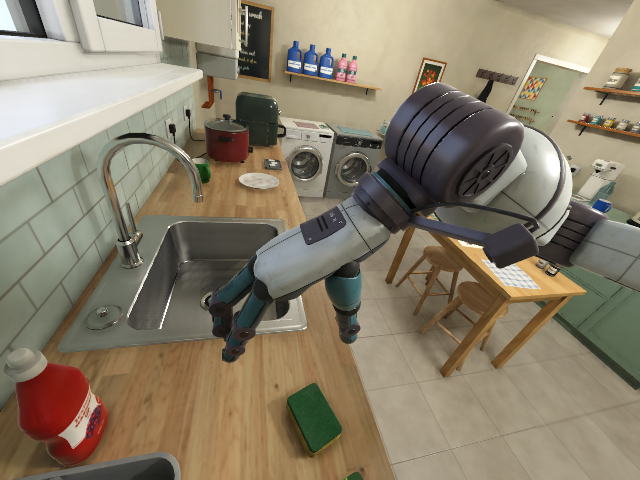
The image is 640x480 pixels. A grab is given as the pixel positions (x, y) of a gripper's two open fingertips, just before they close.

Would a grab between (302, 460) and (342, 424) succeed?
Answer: Yes

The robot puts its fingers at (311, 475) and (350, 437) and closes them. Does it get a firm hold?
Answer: No

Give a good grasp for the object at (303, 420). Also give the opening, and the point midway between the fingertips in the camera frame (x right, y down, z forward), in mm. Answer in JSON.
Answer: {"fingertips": [[283, 418], [322, 391]], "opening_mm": 89, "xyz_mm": [-30, 312, 488]}

